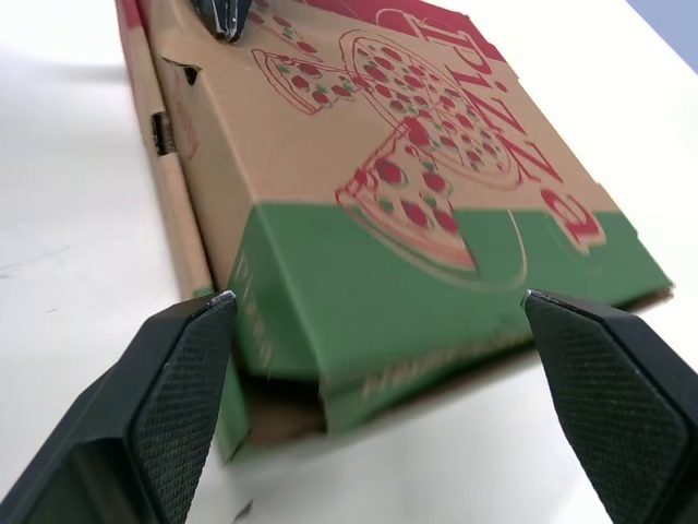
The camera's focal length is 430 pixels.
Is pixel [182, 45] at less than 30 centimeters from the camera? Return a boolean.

true

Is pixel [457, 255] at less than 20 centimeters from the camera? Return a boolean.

true

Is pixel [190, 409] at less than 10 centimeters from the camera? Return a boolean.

true

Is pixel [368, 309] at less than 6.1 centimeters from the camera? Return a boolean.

false

